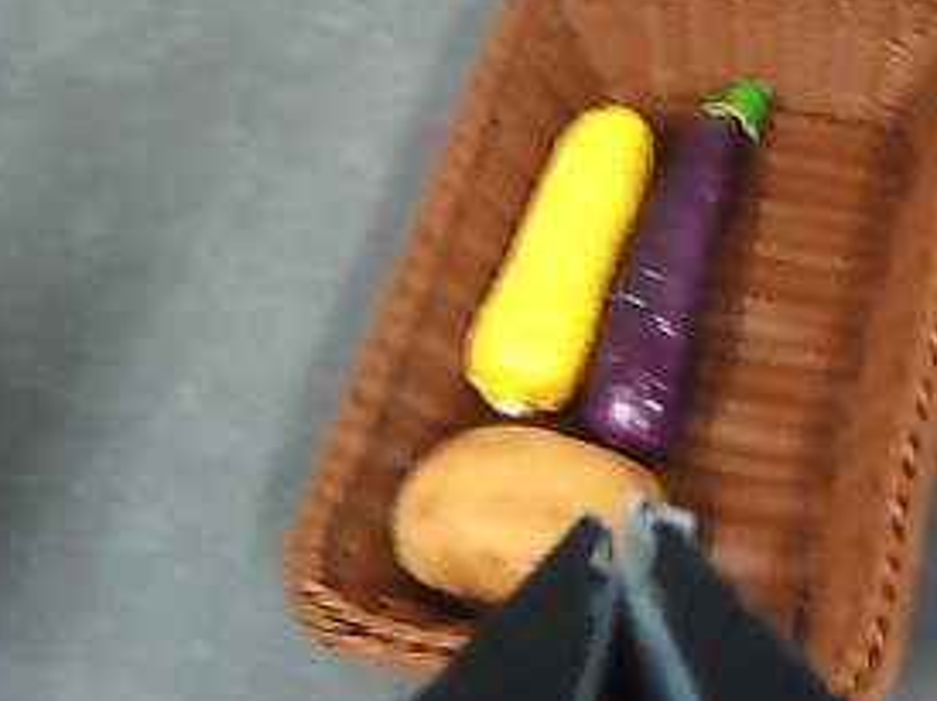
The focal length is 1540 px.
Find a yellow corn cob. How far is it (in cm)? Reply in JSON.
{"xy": [562, 261], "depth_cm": 53.5}
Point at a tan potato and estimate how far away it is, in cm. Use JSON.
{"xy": [518, 507], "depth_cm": 47.8}
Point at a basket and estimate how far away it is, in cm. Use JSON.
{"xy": [887, 261], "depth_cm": 56.8}
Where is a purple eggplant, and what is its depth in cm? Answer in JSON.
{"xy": [671, 288], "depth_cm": 52.8}
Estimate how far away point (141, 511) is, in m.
0.56
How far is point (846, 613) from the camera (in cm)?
46.5
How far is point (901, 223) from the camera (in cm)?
57.1
